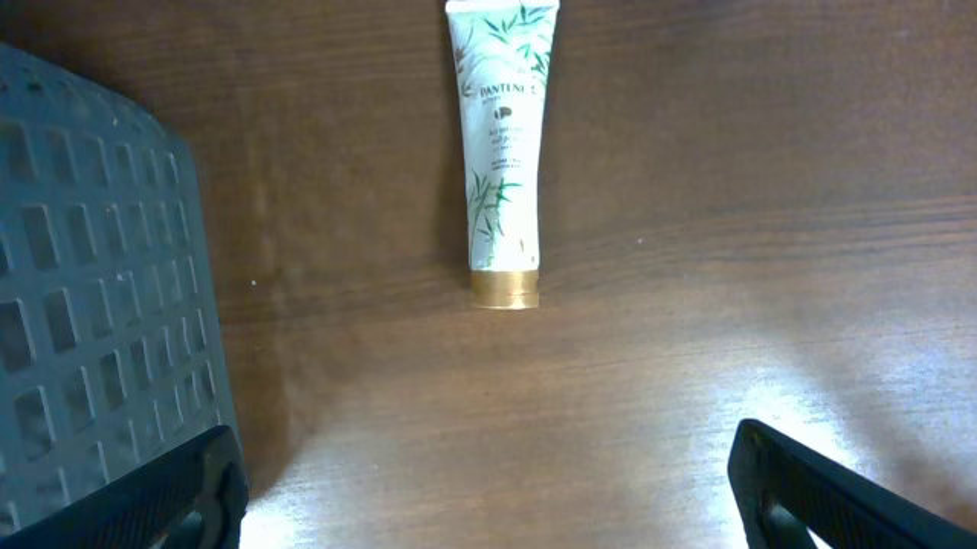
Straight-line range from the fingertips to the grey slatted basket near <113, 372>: 9 in.
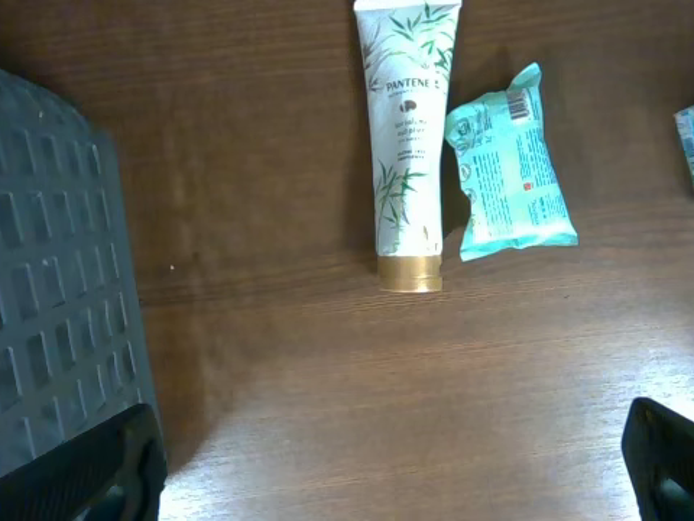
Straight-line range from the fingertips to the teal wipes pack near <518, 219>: 10 in.
